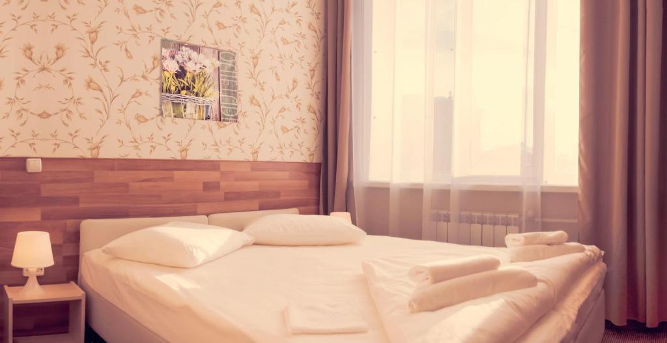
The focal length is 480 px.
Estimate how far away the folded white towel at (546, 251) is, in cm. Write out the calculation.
Edges: (508, 255), (585, 249)
True span ~ 38.1 cm
Span in pixels = sqrt((585 - 508)**2 + (255 - 249)**2) = 77 px
Depth = focal length * true span / span in pixels = 480 * 38.1 / 77 = 237.5 cm
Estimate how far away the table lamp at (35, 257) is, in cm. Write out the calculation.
Edges: (32, 230), (32, 291)
True span ~ 32.6 cm
Span in pixels = 291 - 230 = 61 px
Depth = focal length * true span / span in pixels = 480 * 32.6 / 61 = 256.5 cm
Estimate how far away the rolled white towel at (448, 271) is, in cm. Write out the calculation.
Edges: (409, 277), (500, 260)
True span ~ 32.4 cm
Span in pixels = sqrt((500 - 409)**2 + (277 - 260)**2) = 93 px
Depth = focal length * true span / span in pixels = 480 * 32.4 / 93 = 167.2 cm
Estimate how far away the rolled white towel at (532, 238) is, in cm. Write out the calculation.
Edges: (504, 240), (568, 236)
True span ~ 32.6 cm
Span in pixels = sqrt((568 - 504)**2 + (240 - 236)**2) = 64 px
Depth = focal length * true span / span in pixels = 480 * 32.6 / 64 = 244.5 cm
